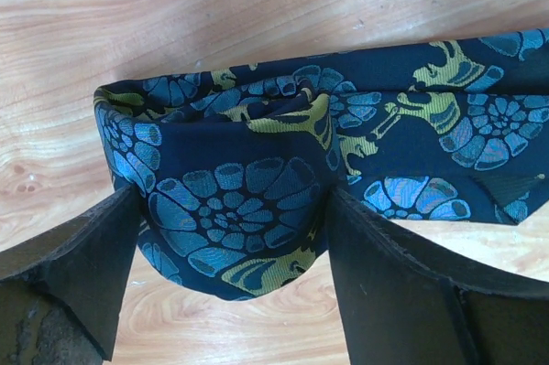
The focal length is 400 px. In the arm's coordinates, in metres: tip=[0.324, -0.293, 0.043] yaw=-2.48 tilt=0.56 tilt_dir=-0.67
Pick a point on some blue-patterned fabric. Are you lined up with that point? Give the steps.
Blue-patterned fabric: at (453, 127)
Going straight down, the gripper lands at: (231, 195)
Error right in the picture ≈ 0.081 m
Error up in the picture ≈ 0.026 m
Picture right, in the arm's axes = (cos(yaw), sin(yaw)) = (cos(-2.48), sin(-2.48)) = (-0.789, -0.614)
Picture up, in the arm's axes = (-sin(yaw), cos(yaw)) = (0.614, -0.789)
Move = error right × picture right + error up × picture up = 0.081 × (-0.789, -0.614) + 0.026 × (0.614, -0.789) = (-0.048, -0.070) m
Target = tip + move = (0.324, -0.293) + (-0.048, -0.070) = (0.276, -0.363) m
Length of the move = √((-0.048)² + (-0.070)²) = 0.085 m
Lined up (within 0.02 m)? 0.085 ≥ 0.02, so no
